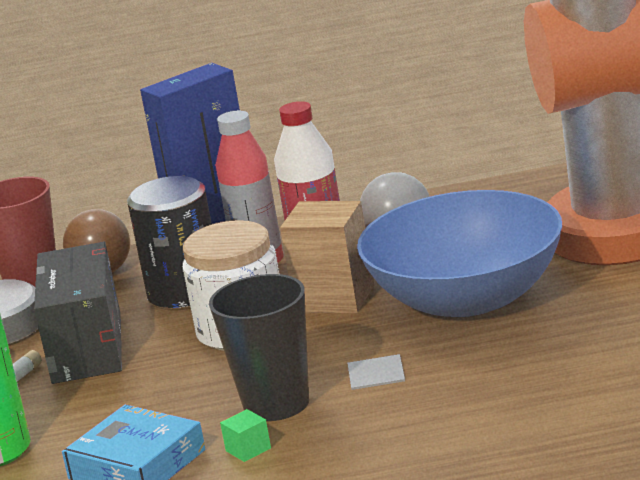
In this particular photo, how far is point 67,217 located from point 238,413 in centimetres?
281.1

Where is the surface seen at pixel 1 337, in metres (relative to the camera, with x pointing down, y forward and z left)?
(0.080, 1.693, 0.262)

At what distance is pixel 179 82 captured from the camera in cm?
198.0

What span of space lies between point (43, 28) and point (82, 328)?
398.6cm

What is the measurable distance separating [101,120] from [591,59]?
3.247 meters

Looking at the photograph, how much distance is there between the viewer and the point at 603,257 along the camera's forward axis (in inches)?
74.31

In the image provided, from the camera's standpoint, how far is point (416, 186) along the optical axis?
197.4 cm

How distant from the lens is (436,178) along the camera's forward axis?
433.8 cm

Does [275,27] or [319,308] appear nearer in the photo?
[319,308]

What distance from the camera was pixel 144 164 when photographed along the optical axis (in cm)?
466.6

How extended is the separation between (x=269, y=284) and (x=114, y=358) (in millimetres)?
186

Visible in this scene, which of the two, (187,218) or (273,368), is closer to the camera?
(273,368)

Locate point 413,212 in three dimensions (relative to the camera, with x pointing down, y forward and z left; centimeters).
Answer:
(-2.6, 193.1, -8.8)

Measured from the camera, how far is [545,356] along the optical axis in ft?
5.754

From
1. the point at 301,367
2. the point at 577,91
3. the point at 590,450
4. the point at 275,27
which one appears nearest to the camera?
the point at 590,450

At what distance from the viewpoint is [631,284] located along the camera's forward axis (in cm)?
185.2

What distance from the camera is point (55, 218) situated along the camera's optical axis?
175.44 inches

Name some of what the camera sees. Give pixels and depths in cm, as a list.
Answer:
- can (166, 234): 190.8 cm
- box (134, 447): 166.2 cm
